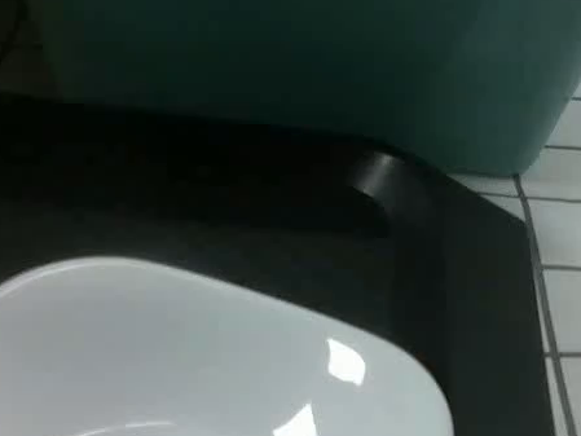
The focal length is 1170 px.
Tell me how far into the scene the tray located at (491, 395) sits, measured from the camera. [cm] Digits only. 29.7
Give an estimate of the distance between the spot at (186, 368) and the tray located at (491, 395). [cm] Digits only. 7.8
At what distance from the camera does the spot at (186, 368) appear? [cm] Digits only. 29.9
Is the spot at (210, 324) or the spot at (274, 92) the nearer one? spot at (210, 324)
